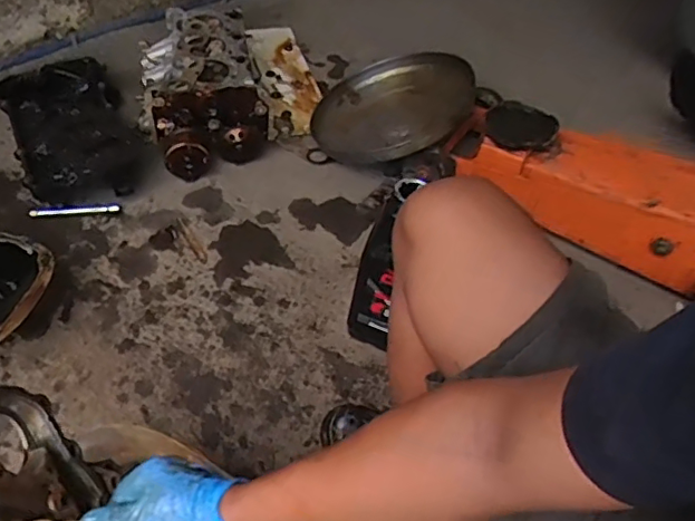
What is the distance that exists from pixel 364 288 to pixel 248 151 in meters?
0.447

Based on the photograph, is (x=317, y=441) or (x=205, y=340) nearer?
(x=317, y=441)

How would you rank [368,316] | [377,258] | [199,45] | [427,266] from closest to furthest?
[427,266]
[377,258]
[368,316]
[199,45]

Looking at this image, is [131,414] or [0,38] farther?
[0,38]

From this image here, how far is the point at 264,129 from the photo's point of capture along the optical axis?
1.147m

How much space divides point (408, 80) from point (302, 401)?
70.9 centimetres

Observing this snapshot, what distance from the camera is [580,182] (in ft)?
3.404

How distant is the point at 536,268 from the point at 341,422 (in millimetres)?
395

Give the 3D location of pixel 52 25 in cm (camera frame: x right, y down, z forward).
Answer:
(-64.8, -51.9, 130.3)

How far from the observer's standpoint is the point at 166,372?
0.885m

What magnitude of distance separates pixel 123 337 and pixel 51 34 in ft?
2.641

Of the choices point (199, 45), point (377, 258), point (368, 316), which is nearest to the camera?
point (377, 258)

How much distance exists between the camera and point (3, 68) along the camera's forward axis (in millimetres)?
1283

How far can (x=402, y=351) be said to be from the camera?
57.0cm

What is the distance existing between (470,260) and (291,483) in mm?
222

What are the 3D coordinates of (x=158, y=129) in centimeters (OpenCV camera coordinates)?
(-34.3, -23.8, 109.8)

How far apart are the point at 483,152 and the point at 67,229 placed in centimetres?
72.8

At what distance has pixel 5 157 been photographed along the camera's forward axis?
109.3 centimetres

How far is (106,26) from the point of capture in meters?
1.363

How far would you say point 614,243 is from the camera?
1.023 meters

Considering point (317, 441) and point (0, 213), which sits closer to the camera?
point (317, 441)

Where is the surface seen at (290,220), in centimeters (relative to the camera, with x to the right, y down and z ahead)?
(-10.1, -7.1, 108.5)

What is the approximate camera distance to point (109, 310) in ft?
3.074
